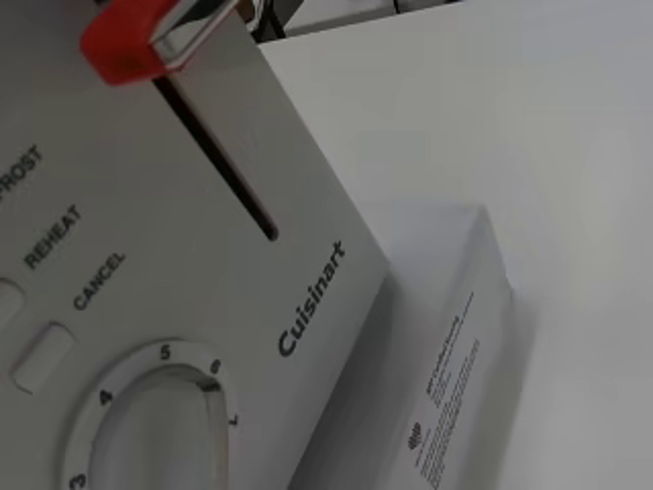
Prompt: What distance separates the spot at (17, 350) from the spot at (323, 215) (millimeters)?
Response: approx. 102 millimeters

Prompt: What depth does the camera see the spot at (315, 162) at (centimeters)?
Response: approx. 19.5 centimeters

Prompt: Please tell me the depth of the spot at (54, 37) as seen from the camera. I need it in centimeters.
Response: approx. 12.6 centimeters

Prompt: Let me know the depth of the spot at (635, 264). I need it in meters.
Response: approx. 0.262 meters

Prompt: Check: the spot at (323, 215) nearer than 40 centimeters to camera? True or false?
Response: true

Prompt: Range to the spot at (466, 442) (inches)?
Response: approx. 9.1 inches

